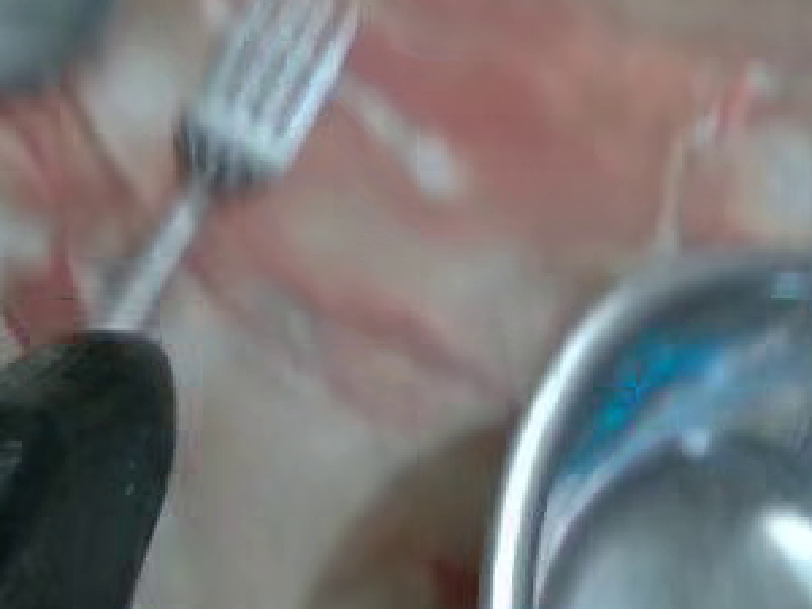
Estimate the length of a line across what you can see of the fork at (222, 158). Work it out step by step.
Actual size ≈ 1.9 cm
Edge pixels: (178, 132), (264, 183)
Apparent size = √((264 − 178)² + (183 − 132)²) = 100 px
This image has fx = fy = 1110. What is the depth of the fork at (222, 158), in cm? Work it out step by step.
Distance from the camera = focal length × actual size / apparent size = 1110 × 1.9 / 100 = 21.1 cm
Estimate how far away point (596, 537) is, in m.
0.20
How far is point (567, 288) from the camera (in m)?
0.24
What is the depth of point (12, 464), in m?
0.07
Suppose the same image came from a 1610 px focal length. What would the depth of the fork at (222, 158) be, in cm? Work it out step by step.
Distance from the camera = focal length × actual size / apparent size = 1610 × 1.9 / 100 = 30.6 cm
